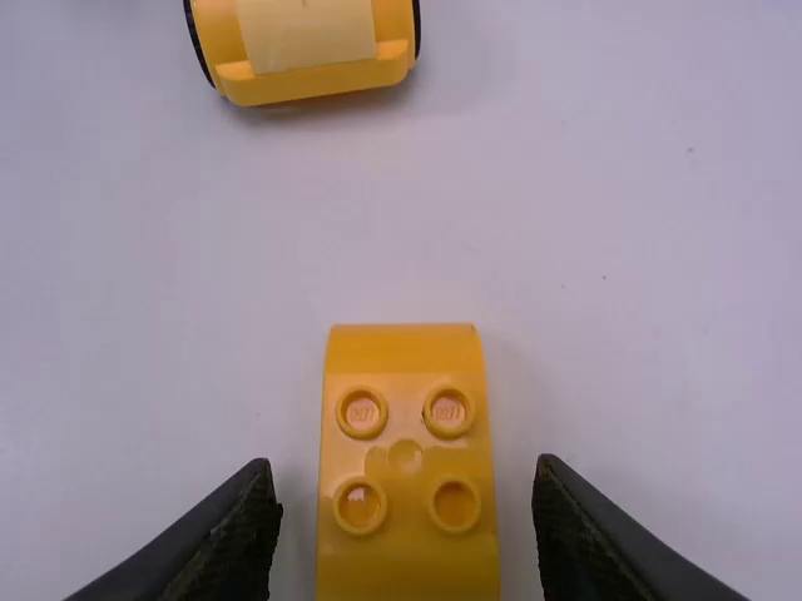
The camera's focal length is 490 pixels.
<question>left/right + up/down from the tool axis to the curved yellow block at [407, 456]</question>
<answer>That's 0.000 m right and 0.012 m up.</answer>
<question>Where along the depth axis is the curved yellow block at [407, 456], counting from the camera?</question>
<answer>About 0.085 m.</answer>
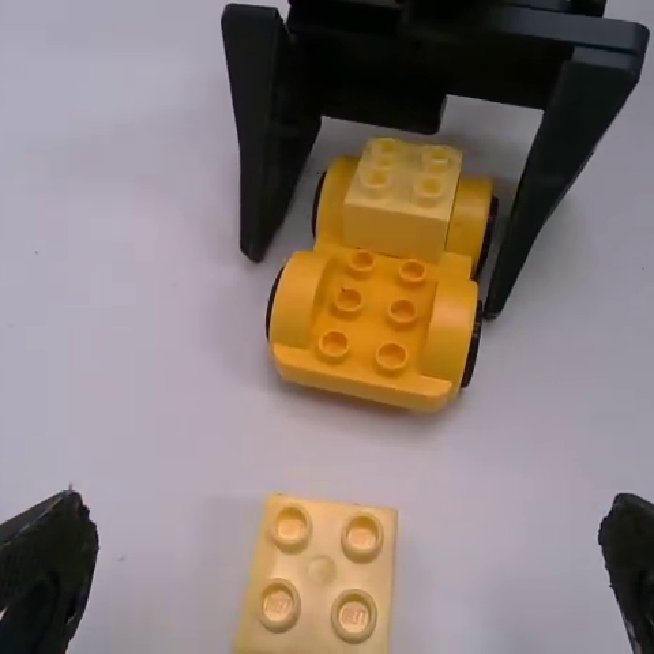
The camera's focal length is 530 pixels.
<question>left/right + up/down from the tool axis to the pale block at [401, 205]</question>
<answer>That's 0.017 m right and 0.037 m up.</answer>
<question>Where along the depth axis is the loose yellow block at [319, 579], counting from the camera?</question>
<answer>About 0.115 m.</answer>
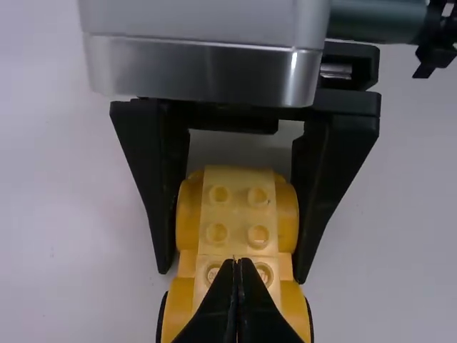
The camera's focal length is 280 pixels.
<question>left/right + up/down from the tool axis to the car at [237, 215]</question>
<answer>That's 0.001 m right and 0.007 m up.</answer>
<question>Where along the depth axis is the car at [237, 215], counting from the camera?</question>
<answer>About 0.115 m.</answer>
